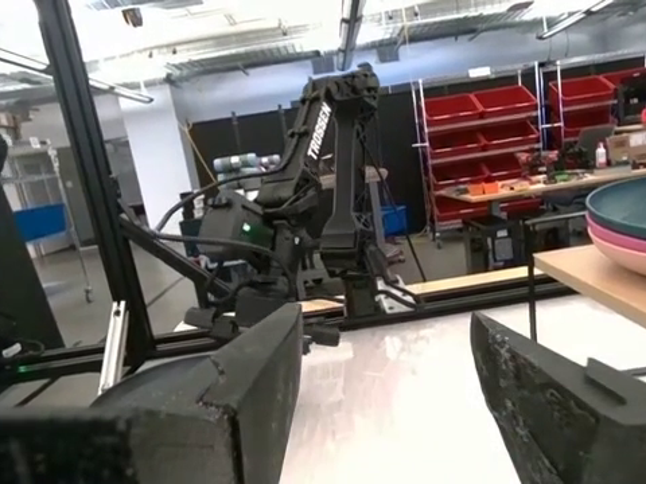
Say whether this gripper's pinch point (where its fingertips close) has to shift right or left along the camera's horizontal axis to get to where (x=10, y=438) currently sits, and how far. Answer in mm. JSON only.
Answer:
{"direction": "left", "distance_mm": 41}

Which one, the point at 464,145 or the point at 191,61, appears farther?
the point at 191,61

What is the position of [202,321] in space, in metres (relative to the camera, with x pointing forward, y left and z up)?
(0.516, 0.141, -0.094)

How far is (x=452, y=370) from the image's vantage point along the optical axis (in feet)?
1.636

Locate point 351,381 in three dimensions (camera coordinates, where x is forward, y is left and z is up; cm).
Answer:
(51.5, -3.5, -16.5)

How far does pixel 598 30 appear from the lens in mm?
4219

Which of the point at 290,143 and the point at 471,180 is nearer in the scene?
the point at 290,143

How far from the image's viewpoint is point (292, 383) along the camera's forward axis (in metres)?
0.092

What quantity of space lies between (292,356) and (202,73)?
16.037 feet

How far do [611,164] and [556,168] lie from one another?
1.306 ft

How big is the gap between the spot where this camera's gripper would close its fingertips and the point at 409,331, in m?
0.534

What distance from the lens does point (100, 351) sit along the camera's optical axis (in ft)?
2.319

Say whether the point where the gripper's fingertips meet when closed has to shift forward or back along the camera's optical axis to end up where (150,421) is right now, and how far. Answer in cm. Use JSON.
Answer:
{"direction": "back", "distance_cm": 6.8}

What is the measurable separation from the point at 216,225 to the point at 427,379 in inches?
11.47

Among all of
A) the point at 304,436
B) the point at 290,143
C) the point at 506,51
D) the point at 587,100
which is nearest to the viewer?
the point at 304,436

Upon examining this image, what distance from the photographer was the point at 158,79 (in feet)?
14.592

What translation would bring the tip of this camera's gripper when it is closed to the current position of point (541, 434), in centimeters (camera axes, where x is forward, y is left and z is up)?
(-3.6, -2.3, -1.4)

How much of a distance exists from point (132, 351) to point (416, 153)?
10.915 ft

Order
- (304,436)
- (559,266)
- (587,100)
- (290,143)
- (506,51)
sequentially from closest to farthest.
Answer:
(559,266) → (304,436) → (290,143) → (587,100) → (506,51)

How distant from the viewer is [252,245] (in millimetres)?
475

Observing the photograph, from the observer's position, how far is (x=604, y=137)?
121.46 inches

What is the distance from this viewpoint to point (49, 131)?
399.2 cm

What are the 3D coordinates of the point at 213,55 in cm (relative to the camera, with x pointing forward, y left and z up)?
(439.6, 109.6, 187.1)

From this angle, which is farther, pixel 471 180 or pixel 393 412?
pixel 471 180

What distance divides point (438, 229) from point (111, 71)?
354.7 centimetres

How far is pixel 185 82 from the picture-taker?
4573 millimetres

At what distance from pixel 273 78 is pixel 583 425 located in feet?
15.759
